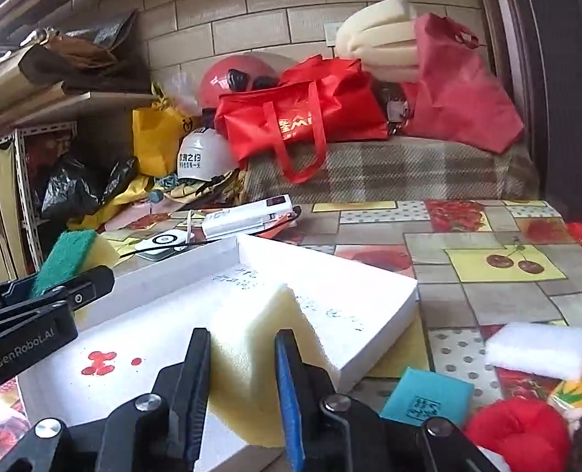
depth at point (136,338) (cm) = 28.1
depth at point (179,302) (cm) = 34.7
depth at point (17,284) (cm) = 16.2
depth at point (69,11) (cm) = 104.6
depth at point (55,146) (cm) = 97.9
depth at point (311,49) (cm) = 99.3
